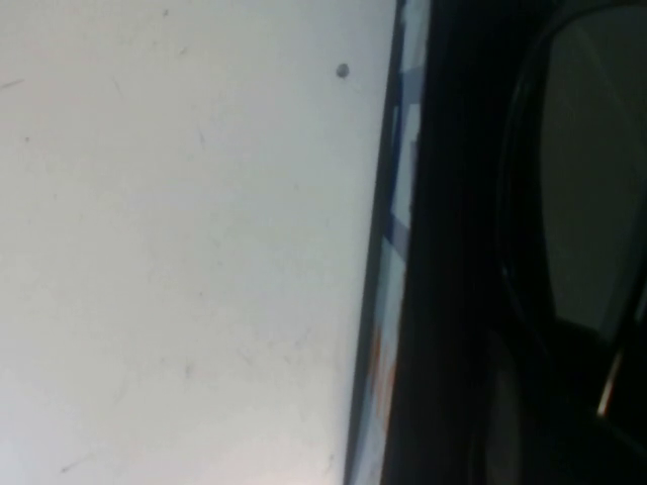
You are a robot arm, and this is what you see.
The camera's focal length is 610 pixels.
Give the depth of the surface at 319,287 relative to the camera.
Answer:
160 mm
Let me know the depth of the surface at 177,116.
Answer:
150 mm
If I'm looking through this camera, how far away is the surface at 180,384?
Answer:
164 mm
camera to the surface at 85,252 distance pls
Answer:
155 mm
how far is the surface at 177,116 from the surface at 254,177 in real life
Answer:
23 mm
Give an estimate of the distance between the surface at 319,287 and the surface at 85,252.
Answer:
60 mm
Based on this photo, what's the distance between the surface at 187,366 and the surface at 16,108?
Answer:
76 mm
